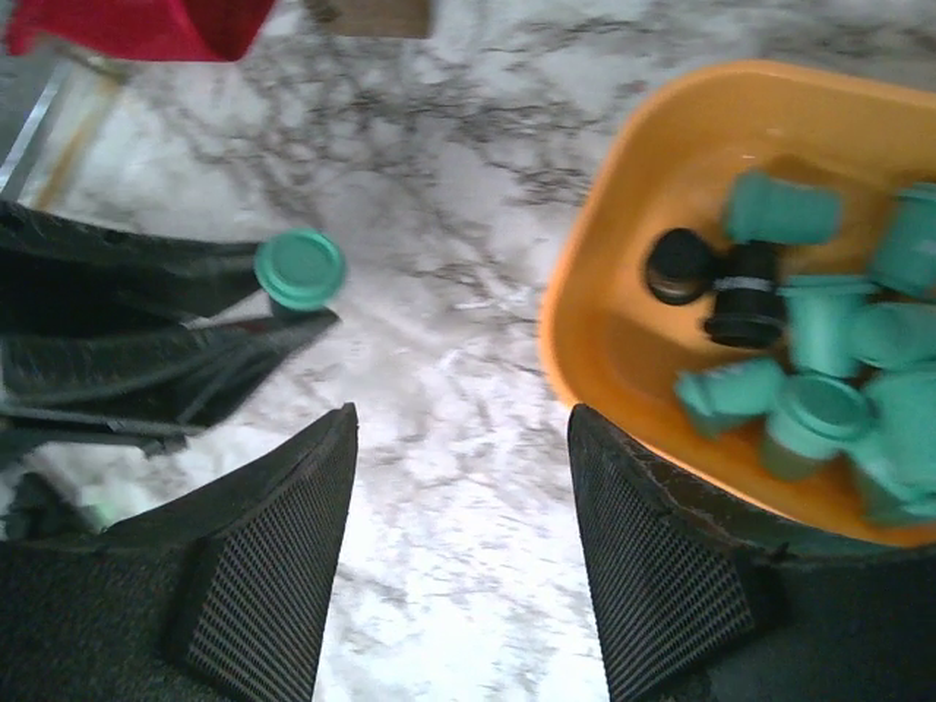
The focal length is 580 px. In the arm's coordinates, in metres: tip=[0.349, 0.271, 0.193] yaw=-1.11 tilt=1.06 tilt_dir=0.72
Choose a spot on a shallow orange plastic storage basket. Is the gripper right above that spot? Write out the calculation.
Shallow orange plastic storage basket: pixel (850, 135)
Going straight down, the gripper lands at: (598, 426)
Gap right in the image: about 0.118 m
Gap up in the image: about 0.118 m
Image right, in the arm's axes = (cos(yaw), sin(yaw)) = (cos(-1.11), sin(-1.11)) = (0.445, -0.896)
Image up, in the arm's axes = (-sin(yaw), cos(yaw)) = (0.896, 0.445)
Move = gap right * image right + gap up * image up = 0.118 * (0.445, -0.896) + 0.118 * (0.896, 0.445) = (0.158, -0.053) m
New position = tip + move = (0.349, 0.271) + (0.158, -0.053) = (0.507, 0.218) m
Distance to move = sqrt(0.158^2 + (-0.053)^2) = 0.167 m
Lined up (within 0.02 m)? 0.167 >= 0.02, so no
